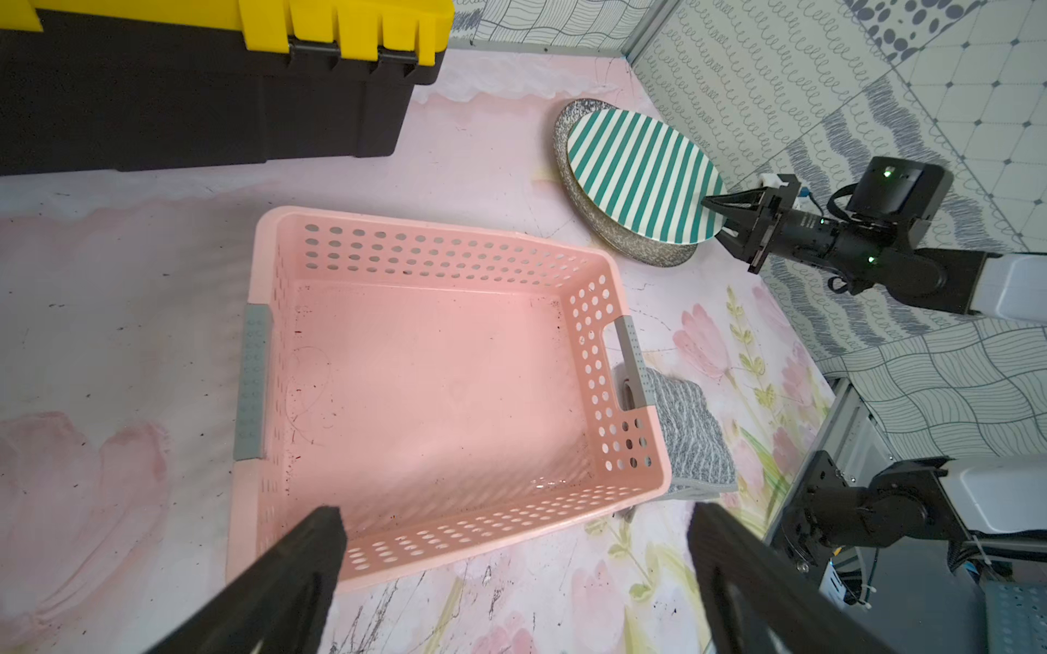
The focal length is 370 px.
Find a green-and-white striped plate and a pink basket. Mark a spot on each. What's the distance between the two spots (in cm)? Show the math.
Green-and-white striped plate: at (645, 173), depth ~ 53.7 cm
Pink basket: at (431, 412), depth ~ 31.3 cm
Gap across the image ~ 37.7 cm
Depth gap = 53.7 - 31.3 = 22.4 cm
Straight-line distance = sqrt(gap across the image**2 + depth gap**2) = sqrt(37.7**2 + 22.4**2) = 43.9 cm
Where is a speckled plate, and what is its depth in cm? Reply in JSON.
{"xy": [663, 255], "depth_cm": 51.0}
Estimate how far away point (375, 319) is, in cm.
32.0
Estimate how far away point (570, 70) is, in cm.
61.4
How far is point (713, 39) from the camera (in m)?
0.672
